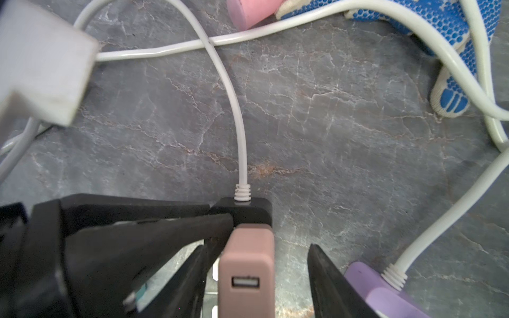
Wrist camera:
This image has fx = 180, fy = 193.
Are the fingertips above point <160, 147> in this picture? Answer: no
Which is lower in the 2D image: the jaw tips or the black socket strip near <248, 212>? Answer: the jaw tips
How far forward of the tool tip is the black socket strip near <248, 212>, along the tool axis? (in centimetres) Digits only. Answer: 3.4
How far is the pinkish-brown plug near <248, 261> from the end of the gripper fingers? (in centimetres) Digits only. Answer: 1.5
